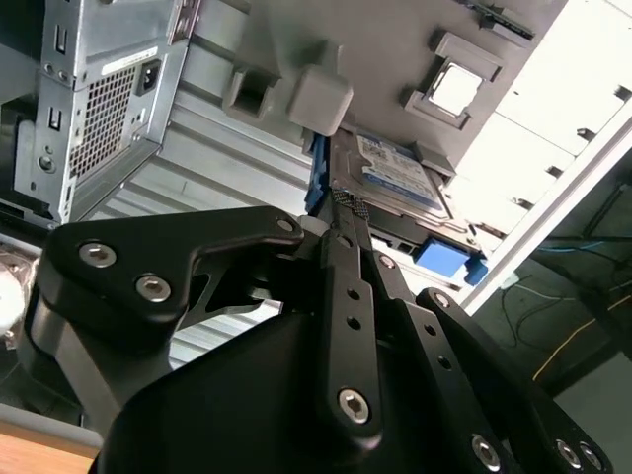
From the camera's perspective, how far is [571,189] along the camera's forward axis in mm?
379

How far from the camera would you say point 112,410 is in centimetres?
6.2

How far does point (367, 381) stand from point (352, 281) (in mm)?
33

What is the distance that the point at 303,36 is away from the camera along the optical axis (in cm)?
31.2

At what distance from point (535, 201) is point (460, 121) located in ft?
0.417

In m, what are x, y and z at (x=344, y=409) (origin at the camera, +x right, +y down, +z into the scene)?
(0.005, 0.028, 0.063)

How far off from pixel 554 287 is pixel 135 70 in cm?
159.2

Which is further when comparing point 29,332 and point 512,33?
point 512,33

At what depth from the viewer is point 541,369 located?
1.707m

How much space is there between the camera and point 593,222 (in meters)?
1.297

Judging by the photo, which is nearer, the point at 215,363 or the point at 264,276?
the point at 215,363

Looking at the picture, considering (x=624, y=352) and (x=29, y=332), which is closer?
(x=29, y=332)

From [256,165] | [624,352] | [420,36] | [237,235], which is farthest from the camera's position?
[624,352]

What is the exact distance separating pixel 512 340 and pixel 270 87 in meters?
1.667

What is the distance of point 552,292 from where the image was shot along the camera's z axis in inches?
57.76

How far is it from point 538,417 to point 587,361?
202.2 cm

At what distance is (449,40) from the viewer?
0.979 ft

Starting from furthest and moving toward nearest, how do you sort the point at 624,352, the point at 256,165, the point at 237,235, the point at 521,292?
the point at 521,292 → the point at 624,352 → the point at 256,165 → the point at 237,235

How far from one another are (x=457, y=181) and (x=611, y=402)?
1.746 meters

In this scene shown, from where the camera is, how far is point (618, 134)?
349 millimetres

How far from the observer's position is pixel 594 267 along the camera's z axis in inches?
54.45

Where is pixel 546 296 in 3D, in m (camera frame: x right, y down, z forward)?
(0.891, 0.236, 1.489)

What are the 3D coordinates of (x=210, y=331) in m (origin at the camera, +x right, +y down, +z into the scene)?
(-0.133, 0.124, 0.504)
